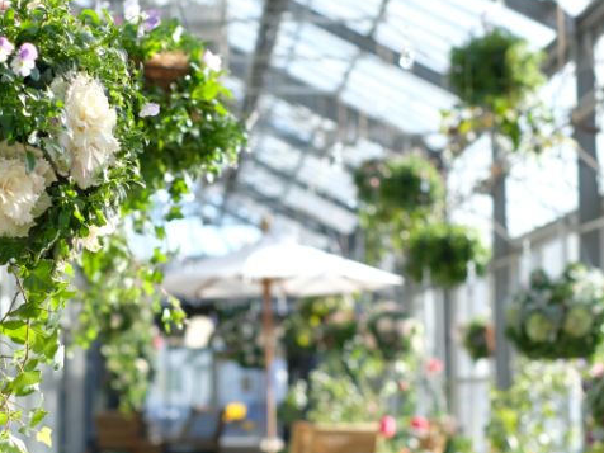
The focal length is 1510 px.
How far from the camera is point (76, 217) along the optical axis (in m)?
2.07

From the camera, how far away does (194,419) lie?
2378 centimetres

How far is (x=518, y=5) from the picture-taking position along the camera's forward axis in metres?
9.62

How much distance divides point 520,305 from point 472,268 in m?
3.95

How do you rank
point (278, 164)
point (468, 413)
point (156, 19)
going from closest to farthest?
point (156, 19), point (468, 413), point (278, 164)

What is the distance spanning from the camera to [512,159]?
34.3ft

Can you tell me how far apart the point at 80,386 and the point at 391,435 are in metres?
7.41

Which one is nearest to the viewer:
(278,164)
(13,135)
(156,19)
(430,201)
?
(13,135)

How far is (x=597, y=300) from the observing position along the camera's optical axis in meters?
6.87

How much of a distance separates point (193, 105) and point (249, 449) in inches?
773

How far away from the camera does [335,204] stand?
1967cm

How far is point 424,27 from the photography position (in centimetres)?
1095

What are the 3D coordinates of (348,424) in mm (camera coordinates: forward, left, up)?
(12767, -391, -1671)

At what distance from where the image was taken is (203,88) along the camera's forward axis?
326cm

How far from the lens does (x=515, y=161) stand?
412 inches

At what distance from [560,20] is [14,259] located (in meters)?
5.83

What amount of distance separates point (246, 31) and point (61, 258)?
11001 millimetres

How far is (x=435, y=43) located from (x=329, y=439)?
2.98 meters

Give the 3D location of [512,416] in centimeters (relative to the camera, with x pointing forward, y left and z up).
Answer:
(901, -124, -112)

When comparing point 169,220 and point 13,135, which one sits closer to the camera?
point 13,135

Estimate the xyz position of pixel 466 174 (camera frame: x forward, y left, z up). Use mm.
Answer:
(12993, -1386, 438)

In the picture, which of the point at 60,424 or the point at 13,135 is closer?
the point at 13,135

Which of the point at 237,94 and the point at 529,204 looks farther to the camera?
the point at 237,94
